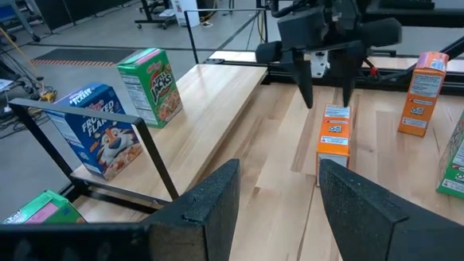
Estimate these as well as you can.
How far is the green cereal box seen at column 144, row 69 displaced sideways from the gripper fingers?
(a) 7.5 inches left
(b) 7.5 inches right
a
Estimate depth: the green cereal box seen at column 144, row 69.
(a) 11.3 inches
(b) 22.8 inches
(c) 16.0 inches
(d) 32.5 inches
c
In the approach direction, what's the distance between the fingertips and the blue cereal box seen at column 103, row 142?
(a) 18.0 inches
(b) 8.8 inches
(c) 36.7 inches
b
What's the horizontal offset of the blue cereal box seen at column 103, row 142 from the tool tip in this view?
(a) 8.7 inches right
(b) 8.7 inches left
b
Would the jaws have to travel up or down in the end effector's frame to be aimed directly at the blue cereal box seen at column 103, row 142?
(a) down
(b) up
a
